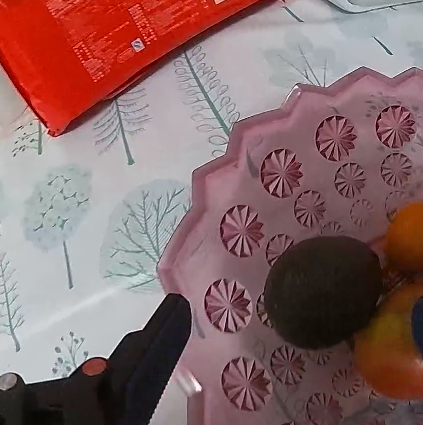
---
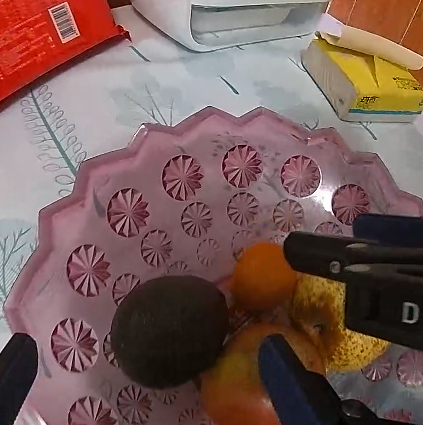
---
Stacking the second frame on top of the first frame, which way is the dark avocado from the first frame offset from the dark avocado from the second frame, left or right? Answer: right
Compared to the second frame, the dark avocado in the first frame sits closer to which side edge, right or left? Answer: right
